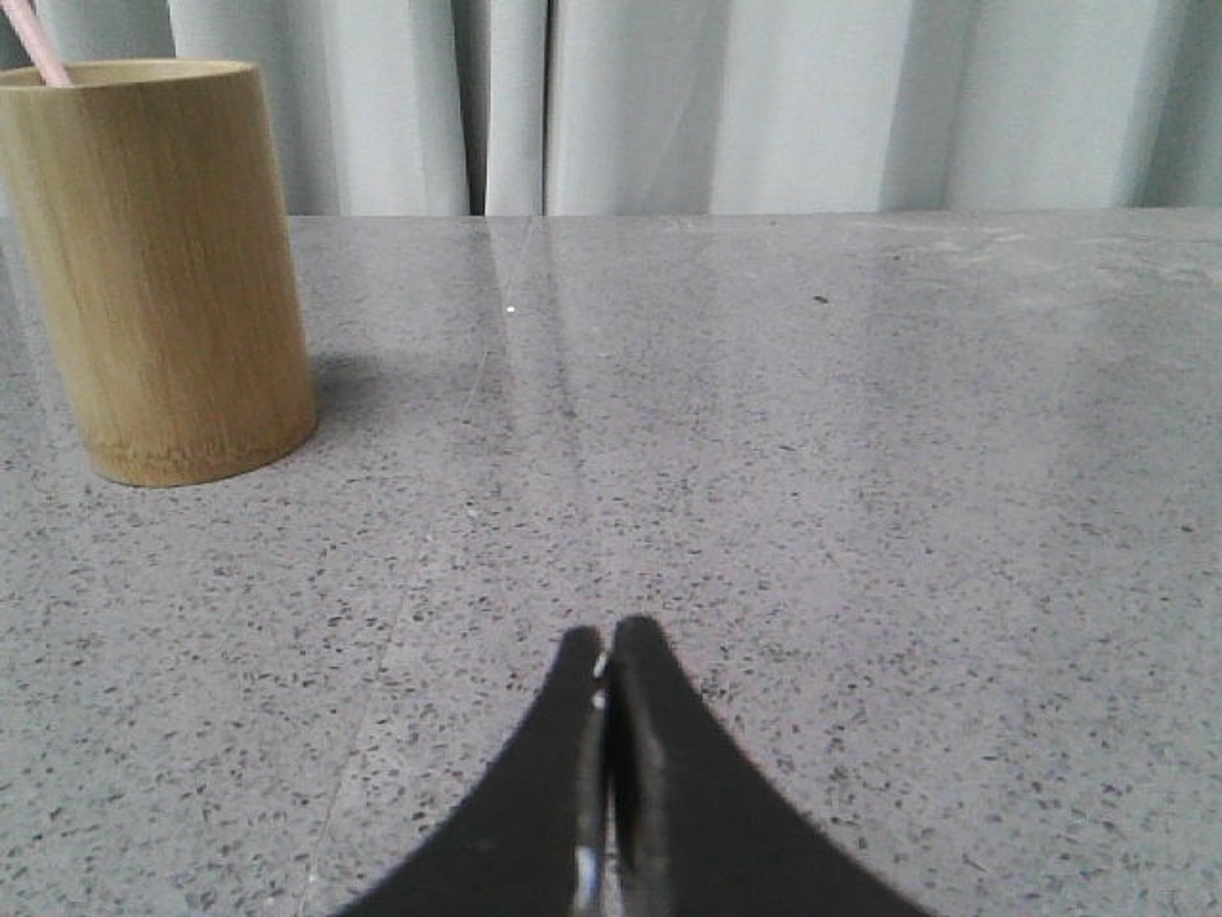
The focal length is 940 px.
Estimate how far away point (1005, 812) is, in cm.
19.6
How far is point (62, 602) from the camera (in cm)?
26.2
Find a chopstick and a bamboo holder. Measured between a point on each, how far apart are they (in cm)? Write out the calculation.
Chopstick: at (35, 42), depth ≈ 30.3 cm
Bamboo holder: at (163, 268), depth ≈ 28.6 cm
Gap across the image ≈ 8.9 cm
Depth gap = 30.3 - 28.6 = 1.7 cm
Distance = √(gap across the image² + depth gap²) = √(8.9² + 1.7²) = 9.1 cm
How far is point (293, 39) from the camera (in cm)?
64.6
